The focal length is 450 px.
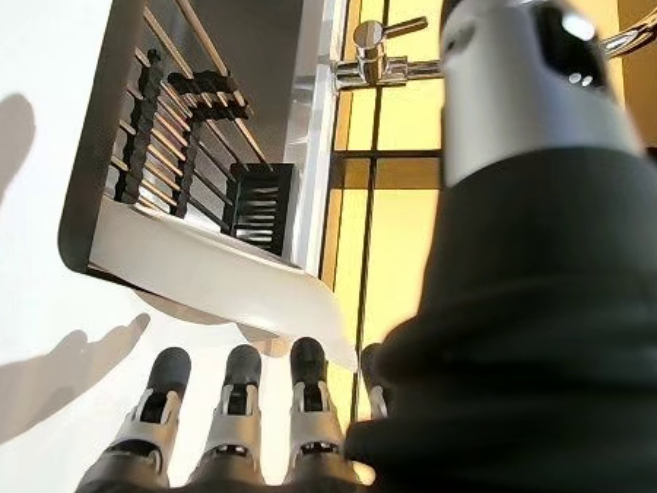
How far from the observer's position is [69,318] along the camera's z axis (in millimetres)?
180

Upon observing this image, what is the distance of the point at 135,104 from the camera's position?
1.157 ft

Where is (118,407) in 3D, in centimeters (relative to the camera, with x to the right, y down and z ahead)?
(-10.7, 8.3, 22.0)

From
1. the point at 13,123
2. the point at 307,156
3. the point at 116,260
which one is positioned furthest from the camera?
the point at 307,156

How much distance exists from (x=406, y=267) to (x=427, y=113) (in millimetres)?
234

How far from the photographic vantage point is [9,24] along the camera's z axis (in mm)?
141

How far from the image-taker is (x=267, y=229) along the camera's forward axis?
54.1 cm

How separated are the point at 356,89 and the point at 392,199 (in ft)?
0.60

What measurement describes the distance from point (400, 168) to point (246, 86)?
25.0cm

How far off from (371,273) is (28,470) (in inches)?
19.91

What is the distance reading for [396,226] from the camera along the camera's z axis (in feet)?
2.12

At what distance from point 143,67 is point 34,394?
0.28 m

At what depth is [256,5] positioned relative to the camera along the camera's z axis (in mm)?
599

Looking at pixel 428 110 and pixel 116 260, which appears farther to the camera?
pixel 428 110

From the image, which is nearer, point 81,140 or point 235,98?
point 81,140

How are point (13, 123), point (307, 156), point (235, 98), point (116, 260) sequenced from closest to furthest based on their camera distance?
point (13, 123) < point (116, 260) < point (235, 98) < point (307, 156)

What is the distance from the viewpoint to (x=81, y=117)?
17.6cm

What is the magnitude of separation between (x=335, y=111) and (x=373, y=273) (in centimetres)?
23.8

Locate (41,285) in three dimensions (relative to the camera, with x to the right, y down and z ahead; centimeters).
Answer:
(-11.1, 1.5, 16.3)

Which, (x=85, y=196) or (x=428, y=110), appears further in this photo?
(x=428, y=110)

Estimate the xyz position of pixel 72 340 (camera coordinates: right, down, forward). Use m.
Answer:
(-0.110, 0.041, 0.183)

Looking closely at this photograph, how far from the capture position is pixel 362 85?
68.4 cm

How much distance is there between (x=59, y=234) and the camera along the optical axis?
170 millimetres
